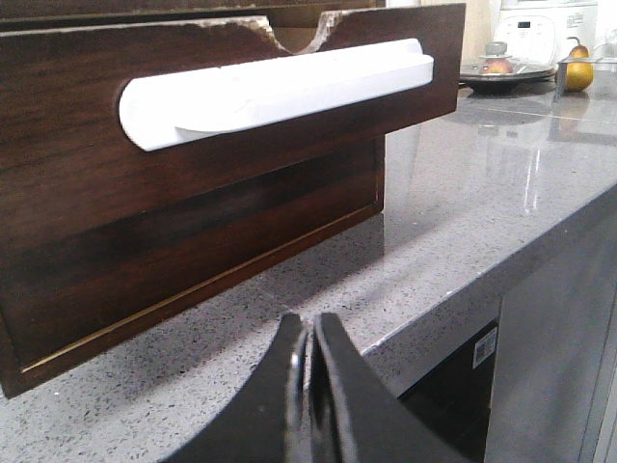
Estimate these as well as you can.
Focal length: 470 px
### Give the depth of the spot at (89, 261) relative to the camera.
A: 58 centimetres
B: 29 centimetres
B

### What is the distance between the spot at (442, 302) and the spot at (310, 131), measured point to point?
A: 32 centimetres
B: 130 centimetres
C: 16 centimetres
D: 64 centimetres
C

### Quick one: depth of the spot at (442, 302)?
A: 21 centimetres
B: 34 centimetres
B

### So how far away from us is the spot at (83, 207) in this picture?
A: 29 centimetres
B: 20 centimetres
B

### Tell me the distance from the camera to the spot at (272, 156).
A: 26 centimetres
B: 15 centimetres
A

